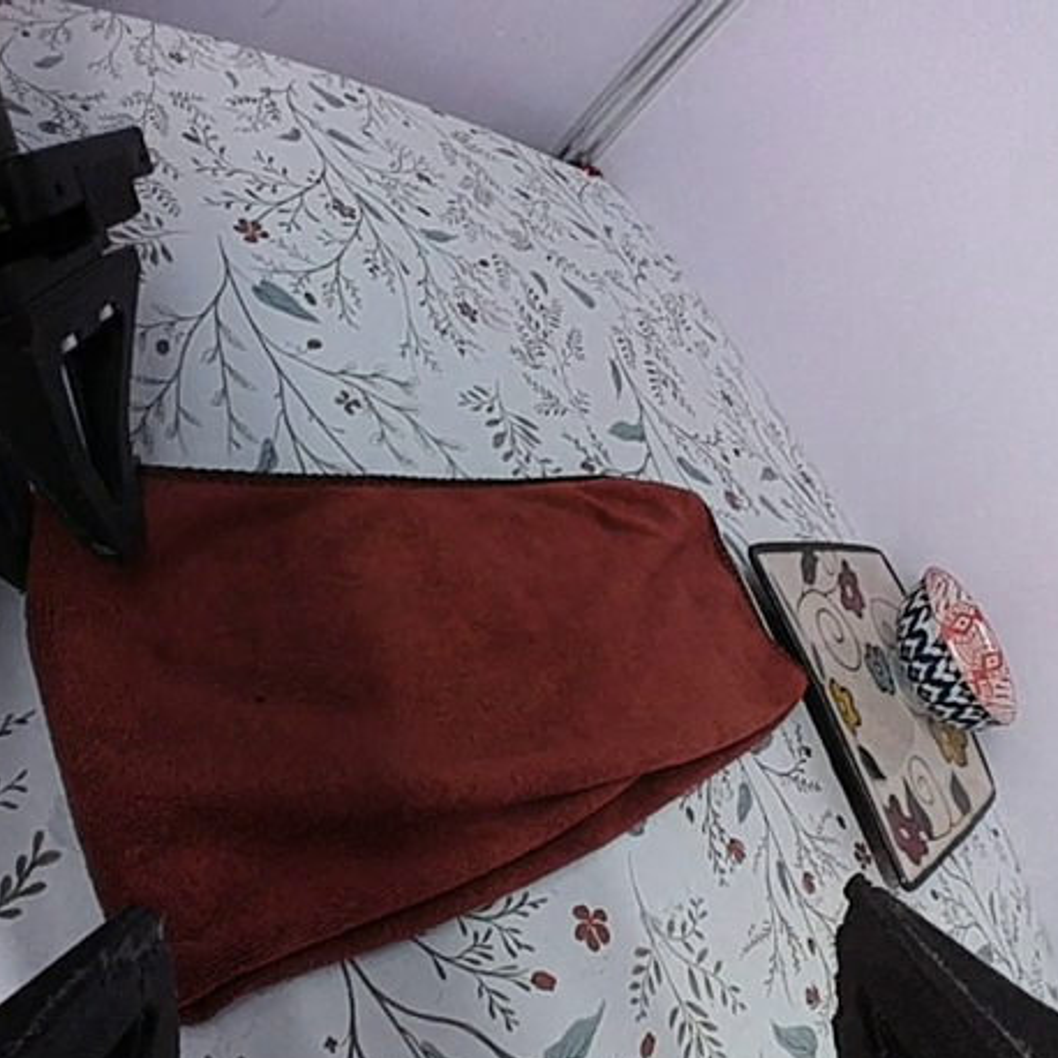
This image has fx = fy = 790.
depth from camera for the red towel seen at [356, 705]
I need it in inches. 8.9 inches
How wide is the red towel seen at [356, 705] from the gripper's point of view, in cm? 14.5 centimeters
